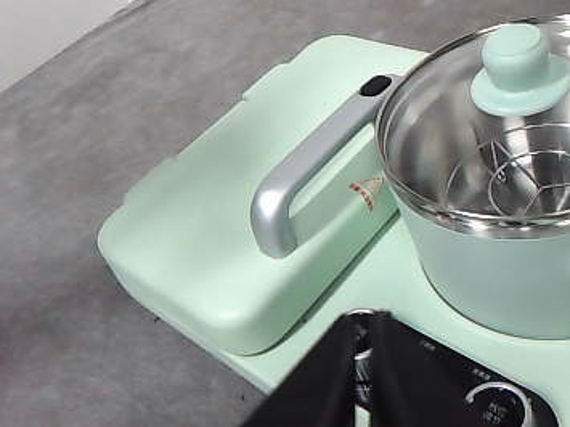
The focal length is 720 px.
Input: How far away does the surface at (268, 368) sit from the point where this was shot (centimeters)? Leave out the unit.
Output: 41.5
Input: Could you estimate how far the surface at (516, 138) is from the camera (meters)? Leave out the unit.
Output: 0.377
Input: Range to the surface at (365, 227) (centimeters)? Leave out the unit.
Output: 44.0
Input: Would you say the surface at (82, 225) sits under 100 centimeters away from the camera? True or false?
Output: True
